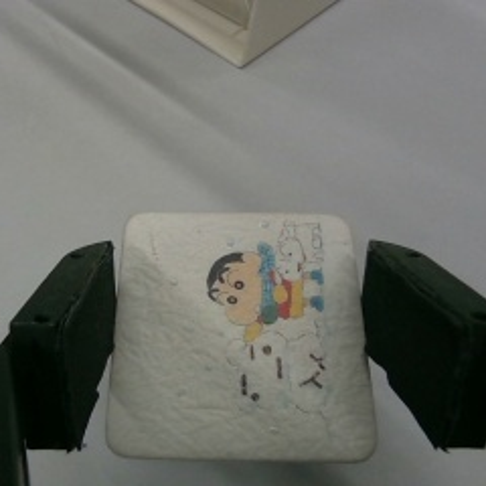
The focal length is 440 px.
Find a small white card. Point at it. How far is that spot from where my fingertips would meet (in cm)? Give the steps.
Where the fingertips would meet: pixel (236, 268), depth: about 11.2 cm
Small white card: pixel (239, 373), depth: about 8.2 cm
Forward = object depth - fingertip depth = 8.2 - 11.2 = -3.0 cm
Right of the fingertips: about -0.2 cm
Down from the fingertips: about 1.8 cm
Straight-line distance = sqrt(forward^2 + right^2 + down^2) = sqrt((-3.0)^2 + (-0.2)^2 + 1.8^2) = 3.5 cm
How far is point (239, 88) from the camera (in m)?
0.201
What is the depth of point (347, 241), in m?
0.093
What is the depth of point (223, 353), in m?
0.084
